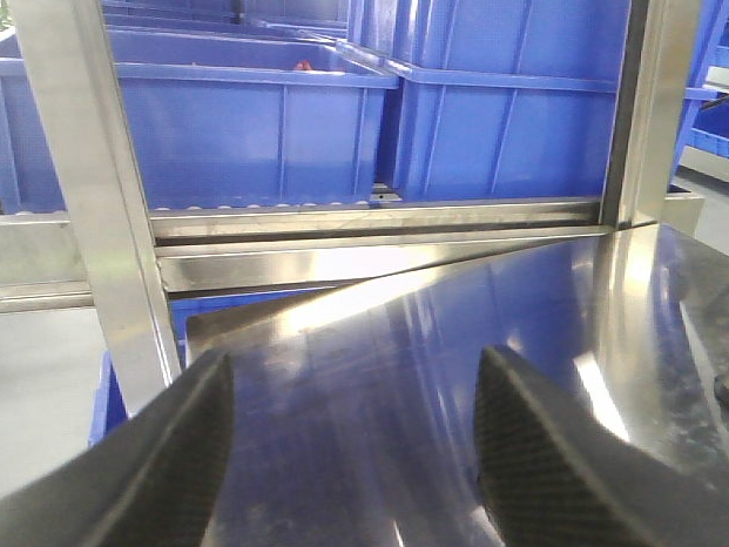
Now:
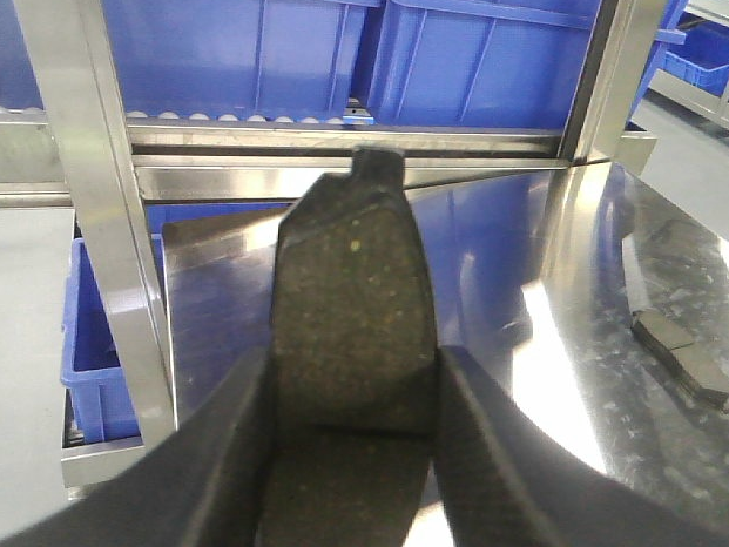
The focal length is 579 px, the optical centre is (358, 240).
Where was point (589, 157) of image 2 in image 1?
[634, 221]
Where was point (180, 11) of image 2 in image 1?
[202, 107]
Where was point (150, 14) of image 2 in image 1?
[174, 112]
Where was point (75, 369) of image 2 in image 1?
hidden
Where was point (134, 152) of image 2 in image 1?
[157, 244]
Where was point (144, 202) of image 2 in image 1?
[168, 295]
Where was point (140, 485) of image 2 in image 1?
on the gripper
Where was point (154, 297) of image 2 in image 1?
hidden
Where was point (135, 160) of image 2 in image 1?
[158, 251]
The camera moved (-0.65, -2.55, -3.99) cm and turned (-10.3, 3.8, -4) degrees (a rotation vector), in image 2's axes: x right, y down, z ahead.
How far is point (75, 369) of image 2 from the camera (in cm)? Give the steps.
Same point in image 1: hidden, so can't triangulate
Depth ≈ 83.9 cm
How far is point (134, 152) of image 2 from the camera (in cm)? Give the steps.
Same point in image 1: (157, 244)
Lens distortion: small
Without the rotation = (157, 244) rotated by (10.3, -3.8, 4) degrees = (113, 121)
Shift in y = 121 - 152 = -31 px
Pixels from centre = 121 - 240 = -119 px
Depth = (focal length * move down - pixels from centre * move ahead) / shift = (579 * (-2.55) - (-119) * (-3.99)) / (-31) = (-1476.45 - 474.81) / (-31) = -1951.26 / (-31) = 62.9 cm
